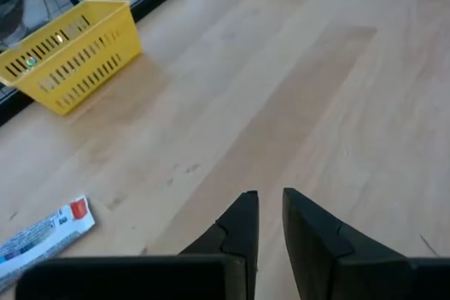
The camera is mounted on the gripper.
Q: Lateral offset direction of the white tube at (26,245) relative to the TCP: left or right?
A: The white tube at (26,245) lies to the gripper's left.
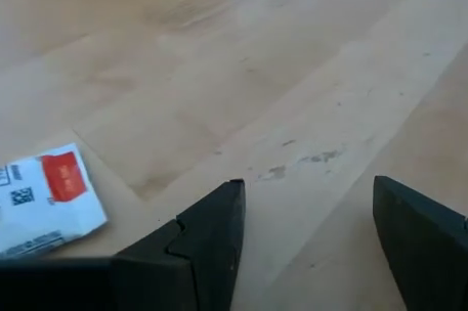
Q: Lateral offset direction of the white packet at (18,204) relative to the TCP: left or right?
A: The white packet at (18,204) lies to the gripper's left.
